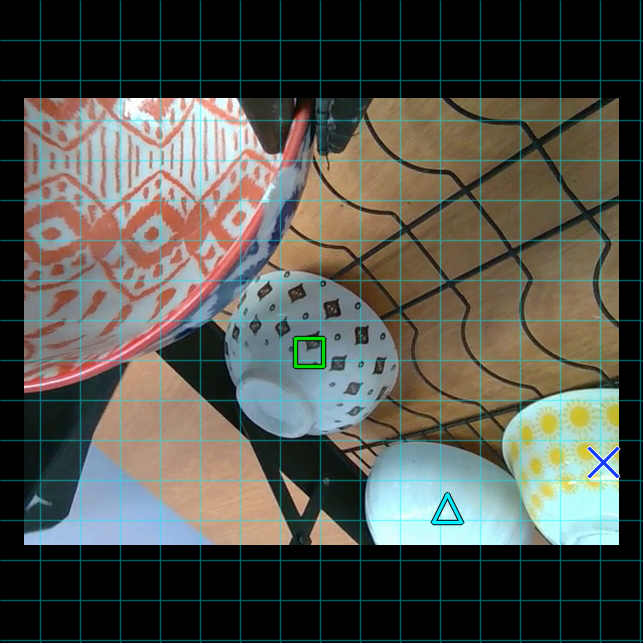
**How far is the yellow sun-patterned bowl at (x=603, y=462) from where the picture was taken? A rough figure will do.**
21 centimeters.

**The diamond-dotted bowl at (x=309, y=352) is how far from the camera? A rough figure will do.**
25 centimeters.

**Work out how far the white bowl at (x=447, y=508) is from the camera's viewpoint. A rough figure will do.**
27 centimeters.

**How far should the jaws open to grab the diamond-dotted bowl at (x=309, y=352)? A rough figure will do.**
10 centimeters.

